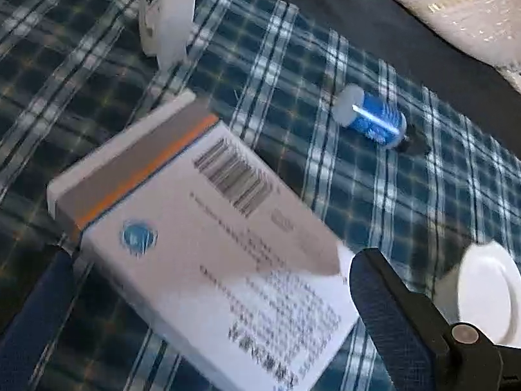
Operator: If this image were projected onto a thin translucent screen, which side of the small blue bottle near (360,110) would the barcode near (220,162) seem to be on, left or right, to someone standing behind the screen?
Robot: right
Operator: Suppose the image is cut in two down the middle and only the right piece is saved. Is the small blue bottle near (360,110) in the saved piece?
Robot: yes
